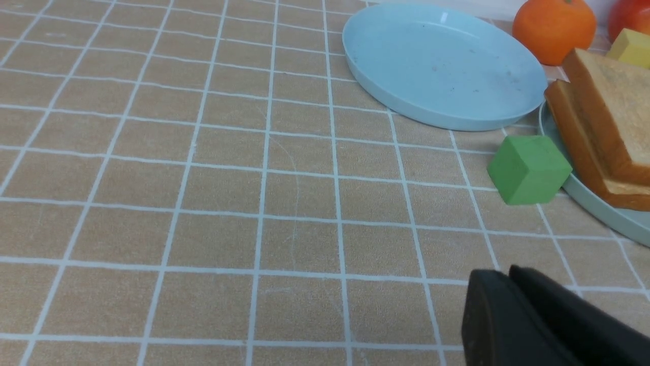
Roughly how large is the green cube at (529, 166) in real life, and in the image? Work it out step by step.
Real size ≈ 4.6 cm
Edge pixels: (529, 135), (529, 204)
Size in the image = 204 - 135 = 69 px
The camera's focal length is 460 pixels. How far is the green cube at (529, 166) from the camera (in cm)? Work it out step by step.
Depth = focal length * real size / size in the image = 460 * 4.6 / 69 = 30.7 cm
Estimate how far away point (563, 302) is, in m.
0.10
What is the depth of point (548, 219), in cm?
31.1
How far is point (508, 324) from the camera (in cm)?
9.1
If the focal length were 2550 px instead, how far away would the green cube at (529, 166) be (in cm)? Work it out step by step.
Depth = focal length * real size / size in the image = 2550 * 4.6 / 69 = 170.0 cm
